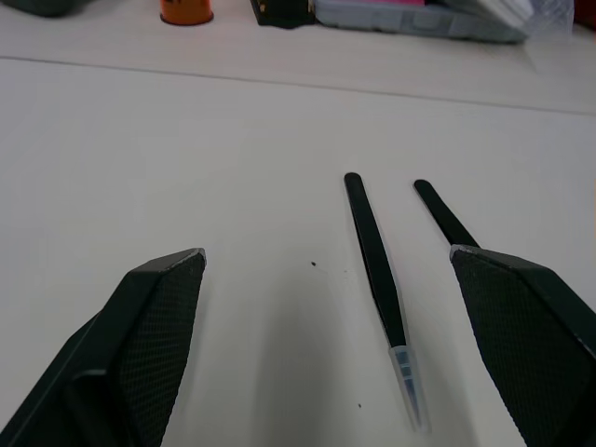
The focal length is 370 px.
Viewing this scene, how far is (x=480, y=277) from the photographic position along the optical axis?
0.088 metres

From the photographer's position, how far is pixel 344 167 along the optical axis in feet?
0.693

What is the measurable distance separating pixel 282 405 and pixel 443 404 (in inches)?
2.06

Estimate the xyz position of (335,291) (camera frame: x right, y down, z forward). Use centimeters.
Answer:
(1.5, 2.8, 15.0)

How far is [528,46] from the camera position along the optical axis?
0.382m

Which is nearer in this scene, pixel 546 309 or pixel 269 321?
pixel 546 309

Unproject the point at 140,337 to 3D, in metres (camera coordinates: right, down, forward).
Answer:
(-0.027, 0.020, 0.062)

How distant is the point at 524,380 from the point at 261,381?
0.261ft

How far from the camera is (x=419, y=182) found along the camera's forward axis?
19.8 cm

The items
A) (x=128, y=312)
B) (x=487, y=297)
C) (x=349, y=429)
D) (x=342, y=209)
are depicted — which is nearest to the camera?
(x=128, y=312)

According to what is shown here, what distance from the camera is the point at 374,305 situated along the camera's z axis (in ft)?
0.477

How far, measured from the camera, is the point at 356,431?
113mm

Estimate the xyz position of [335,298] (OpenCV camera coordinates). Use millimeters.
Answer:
(15, 30, 147)

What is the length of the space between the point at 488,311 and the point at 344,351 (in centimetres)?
6.1

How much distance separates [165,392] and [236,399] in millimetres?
51

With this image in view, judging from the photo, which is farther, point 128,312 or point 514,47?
point 514,47

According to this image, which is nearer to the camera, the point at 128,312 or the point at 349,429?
the point at 128,312

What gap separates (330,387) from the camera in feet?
0.400

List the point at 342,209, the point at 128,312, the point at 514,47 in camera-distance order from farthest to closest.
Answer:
1. the point at 514,47
2. the point at 342,209
3. the point at 128,312

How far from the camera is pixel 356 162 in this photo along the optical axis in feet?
0.704

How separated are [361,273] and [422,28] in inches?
11.84

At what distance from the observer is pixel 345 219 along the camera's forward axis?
18.1cm
